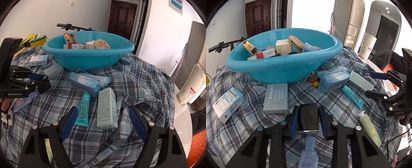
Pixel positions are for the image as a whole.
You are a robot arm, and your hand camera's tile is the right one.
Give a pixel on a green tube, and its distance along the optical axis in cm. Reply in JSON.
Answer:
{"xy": [369, 128], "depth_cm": 11.1}

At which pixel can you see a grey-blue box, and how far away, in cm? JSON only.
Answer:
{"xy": [276, 98], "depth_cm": 14.1}

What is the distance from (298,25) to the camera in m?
1.119

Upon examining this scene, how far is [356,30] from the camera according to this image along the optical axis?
1.160 meters

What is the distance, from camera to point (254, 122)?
115 mm

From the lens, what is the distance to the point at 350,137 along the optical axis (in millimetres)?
61

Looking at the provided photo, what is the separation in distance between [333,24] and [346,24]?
13.81 inches

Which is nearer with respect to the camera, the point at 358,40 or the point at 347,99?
the point at 347,99

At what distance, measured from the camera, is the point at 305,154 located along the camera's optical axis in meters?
0.084

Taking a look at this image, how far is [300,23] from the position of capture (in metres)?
1.109

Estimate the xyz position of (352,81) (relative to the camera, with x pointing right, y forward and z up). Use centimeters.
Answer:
(11.6, 18.8, 1.5)

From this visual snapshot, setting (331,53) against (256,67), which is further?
(331,53)

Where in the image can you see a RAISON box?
[228,103]

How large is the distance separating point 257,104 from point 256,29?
13.385 feet

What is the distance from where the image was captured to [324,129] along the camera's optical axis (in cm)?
7.5

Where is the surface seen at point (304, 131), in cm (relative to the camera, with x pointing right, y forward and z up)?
(-0.6, 9.3, -5.8)

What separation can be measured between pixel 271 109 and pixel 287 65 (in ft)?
0.275

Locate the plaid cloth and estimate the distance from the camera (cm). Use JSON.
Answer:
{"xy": [322, 103], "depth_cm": 16.5}

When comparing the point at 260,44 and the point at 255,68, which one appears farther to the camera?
the point at 260,44

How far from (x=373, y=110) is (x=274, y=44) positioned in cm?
44.3

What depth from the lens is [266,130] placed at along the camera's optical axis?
0.066 m

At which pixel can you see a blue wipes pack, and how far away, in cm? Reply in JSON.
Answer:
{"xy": [333, 81], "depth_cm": 15.6}

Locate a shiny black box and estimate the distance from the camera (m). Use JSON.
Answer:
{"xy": [308, 117], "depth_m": 0.104}
